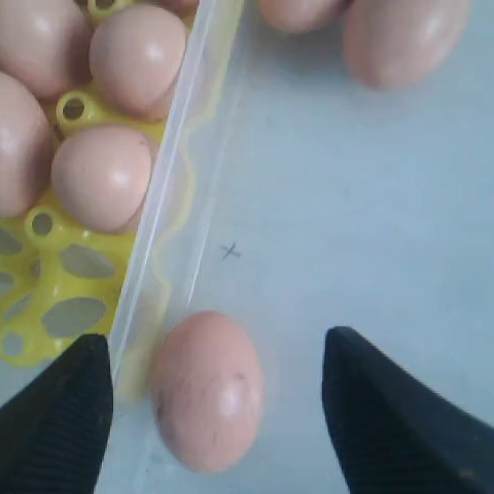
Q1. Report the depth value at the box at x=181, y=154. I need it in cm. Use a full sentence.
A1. The z-distance from the camera to the box at x=181, y=154 is 19.3 cm.

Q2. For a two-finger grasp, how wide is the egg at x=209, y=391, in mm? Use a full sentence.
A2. To fit around the egg at x=209, y=391, the fingers should spread 40 mm.

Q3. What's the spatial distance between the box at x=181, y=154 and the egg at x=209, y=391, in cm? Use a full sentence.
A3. From the box at x=181, y=154 to the egg at x=209, y=391 it is 8.7 cm.

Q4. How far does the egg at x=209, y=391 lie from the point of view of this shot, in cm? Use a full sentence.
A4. Along the camera's viewing axis, the egg at x=209, y=391 is 17.7 cm out.

